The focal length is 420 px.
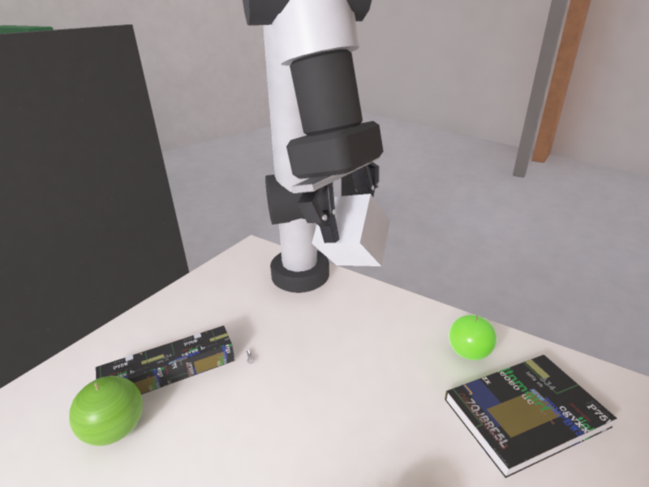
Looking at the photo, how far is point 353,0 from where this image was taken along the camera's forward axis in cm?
32.0

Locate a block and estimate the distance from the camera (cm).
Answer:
(356, 232), 36.1 cm

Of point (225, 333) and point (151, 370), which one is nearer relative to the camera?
point (151, 370)

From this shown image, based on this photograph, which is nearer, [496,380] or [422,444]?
[422,444]

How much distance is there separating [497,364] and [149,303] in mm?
602

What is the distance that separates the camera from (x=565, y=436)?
0.501 metres

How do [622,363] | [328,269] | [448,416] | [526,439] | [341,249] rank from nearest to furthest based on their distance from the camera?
[341,249], [526,439], [448,416], [328,269], [622,363]

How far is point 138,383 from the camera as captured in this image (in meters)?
0.578

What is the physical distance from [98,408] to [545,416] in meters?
0.546

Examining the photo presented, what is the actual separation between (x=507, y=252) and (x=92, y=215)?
1798mm

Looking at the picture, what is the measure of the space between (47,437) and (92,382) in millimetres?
104

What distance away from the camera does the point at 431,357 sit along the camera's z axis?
63.8cm

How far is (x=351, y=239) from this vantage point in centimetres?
36.1

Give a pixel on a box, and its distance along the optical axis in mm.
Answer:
[173,360], 594 mm

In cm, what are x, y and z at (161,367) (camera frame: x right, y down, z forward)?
(-22.9, 17.4, 58.4)

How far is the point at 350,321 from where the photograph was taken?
71.3 centimetres

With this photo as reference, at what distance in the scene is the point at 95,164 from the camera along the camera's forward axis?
3.033 ft

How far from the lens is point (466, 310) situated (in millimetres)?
1675

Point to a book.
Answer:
(527, 413)

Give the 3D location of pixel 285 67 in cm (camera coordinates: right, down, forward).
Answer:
(-5.4, -24.5, 58.1)
